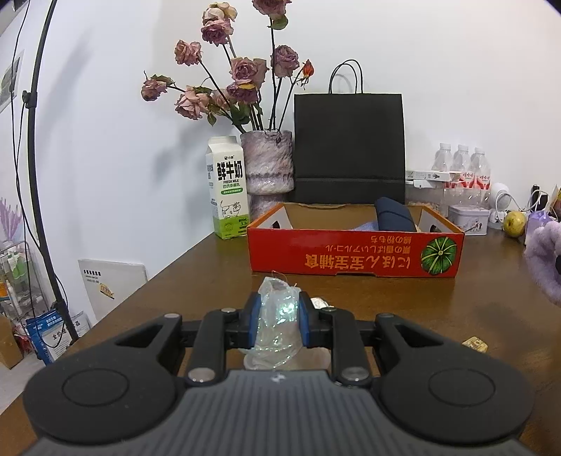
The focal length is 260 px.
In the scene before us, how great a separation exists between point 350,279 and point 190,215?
57.4 centimetres

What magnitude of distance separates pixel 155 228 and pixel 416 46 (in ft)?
3.29

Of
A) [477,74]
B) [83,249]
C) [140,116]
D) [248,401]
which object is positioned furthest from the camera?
[83,249]

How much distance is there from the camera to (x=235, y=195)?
0.58 metres

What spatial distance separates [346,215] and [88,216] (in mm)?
966

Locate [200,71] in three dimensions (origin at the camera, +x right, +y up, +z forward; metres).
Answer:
(-0.236, 0.487, 0.651)

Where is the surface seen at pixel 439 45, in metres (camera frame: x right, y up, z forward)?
(0.472, 0.557, 0.508)

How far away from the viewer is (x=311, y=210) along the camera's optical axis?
585mm

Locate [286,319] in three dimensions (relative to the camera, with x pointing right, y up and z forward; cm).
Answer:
(0.4, -4.5, 13.4)

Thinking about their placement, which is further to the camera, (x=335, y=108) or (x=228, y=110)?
(x=228, y=110)

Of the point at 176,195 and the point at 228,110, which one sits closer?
the point at 228,110

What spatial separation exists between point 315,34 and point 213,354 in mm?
787

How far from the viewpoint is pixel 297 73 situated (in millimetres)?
606

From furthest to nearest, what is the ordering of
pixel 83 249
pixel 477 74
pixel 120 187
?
1. pixel 83 249
2. pixel 120 187
3. pixel 477 74

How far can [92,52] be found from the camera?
66.2 cm

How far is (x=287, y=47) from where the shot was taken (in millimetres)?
444

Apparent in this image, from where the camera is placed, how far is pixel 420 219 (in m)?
0.52

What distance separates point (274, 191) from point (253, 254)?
0.764 feet

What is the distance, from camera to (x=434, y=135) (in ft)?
1.96

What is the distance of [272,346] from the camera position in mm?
127

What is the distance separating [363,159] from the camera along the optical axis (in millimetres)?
547

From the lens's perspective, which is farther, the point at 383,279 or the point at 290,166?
the point at 290,166

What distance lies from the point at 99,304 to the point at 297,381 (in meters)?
1.26
